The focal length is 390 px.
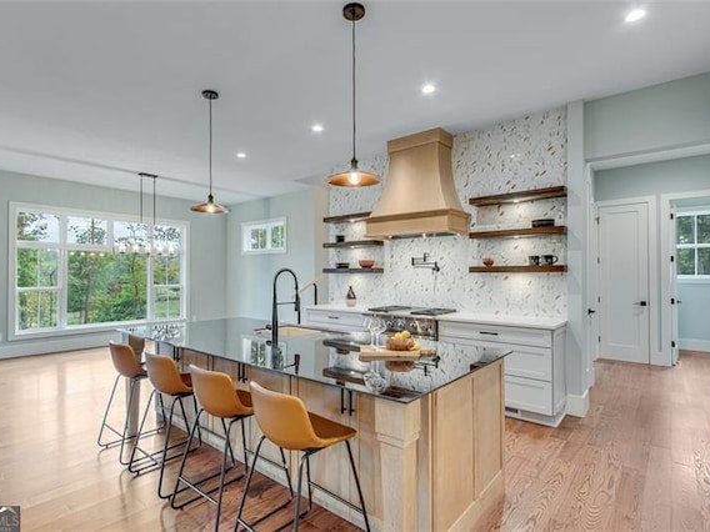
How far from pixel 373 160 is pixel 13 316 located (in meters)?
6.20

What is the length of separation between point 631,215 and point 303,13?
5.77 meters

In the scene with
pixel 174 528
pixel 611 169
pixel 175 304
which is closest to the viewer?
pixel 174 528

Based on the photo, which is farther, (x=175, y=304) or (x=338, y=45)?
(x=175, y=304)

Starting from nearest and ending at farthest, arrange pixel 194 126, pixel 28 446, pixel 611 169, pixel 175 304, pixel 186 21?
pixel 186 21
pixel 28 446
pixel 194 126
pixel 611 169
pixel 175 304

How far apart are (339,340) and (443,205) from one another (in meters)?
2.07

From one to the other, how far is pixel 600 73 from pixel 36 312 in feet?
27.3

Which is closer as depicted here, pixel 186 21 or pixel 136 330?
pixel 186 21

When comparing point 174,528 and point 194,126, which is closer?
point 174,528

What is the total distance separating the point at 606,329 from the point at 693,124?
3706 millimetres

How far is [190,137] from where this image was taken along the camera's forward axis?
15.3ft

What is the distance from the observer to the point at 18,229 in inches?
245

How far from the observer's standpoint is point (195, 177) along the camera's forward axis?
664 centimetres

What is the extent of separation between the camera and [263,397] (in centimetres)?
176

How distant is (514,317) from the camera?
406 cm

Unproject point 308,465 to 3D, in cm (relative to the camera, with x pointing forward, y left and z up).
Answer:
(221, 27, -113)

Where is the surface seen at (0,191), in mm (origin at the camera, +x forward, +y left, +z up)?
(6004, 5597, 1174)

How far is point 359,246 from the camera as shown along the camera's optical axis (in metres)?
5.64

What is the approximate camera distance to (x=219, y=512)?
2056mm

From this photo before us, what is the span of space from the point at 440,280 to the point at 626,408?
2.26m

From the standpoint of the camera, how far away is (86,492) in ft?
8.10

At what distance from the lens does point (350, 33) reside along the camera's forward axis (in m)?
2.64

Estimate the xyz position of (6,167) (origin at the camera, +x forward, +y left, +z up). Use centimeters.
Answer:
(588, 538, 152)
